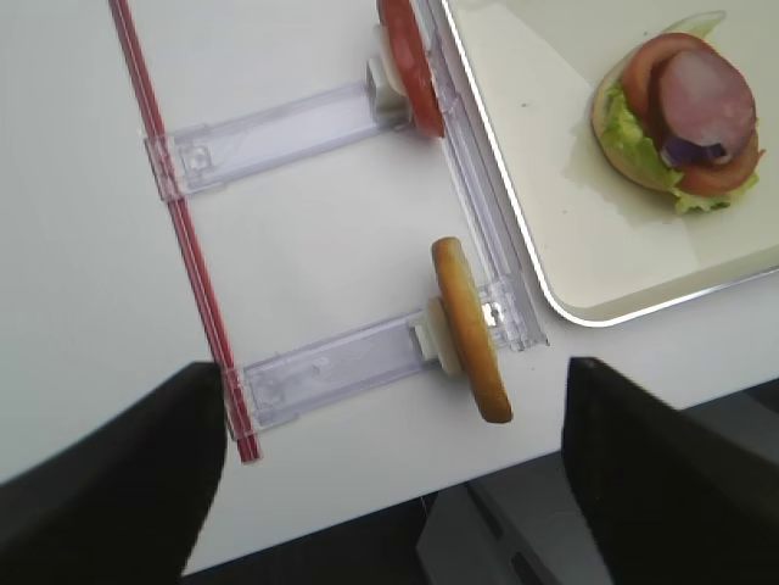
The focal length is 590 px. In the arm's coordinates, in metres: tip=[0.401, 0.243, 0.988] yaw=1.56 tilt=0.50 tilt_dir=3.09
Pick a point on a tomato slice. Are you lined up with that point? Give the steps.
Tomato slice: at (408, 62)
Going straight down, the gripper lands at: (382, 361)
Gap right in the image ~ 0.013 m
Gap up in the image ~ 0.150 m
Image right, in the arm's axes = (cos(yaw), sin(yaw)) = (cos(1.56), sin(1.56)) = (0.011, 1.000)
Image up, in the arm's axes = (-sin(yaw), cos(yaw)) = (-1.000, 0.011)
Move = gap right * image right + gap up * image up = 0.013 * (0.011, 1.000) + 0.150 * (-1.000, 0.011) = (-0.150, 0.015) m
Goal = tip + move = (0.401, 0.243) + (-0.150, 0.015) = (0.251, 0.258) m
Length of the move = sqrt((-0.150)**2 + 0.015**2) = 0.151 m
Lined up (within 0.02 m)? 0.151 >= 0.02, so no
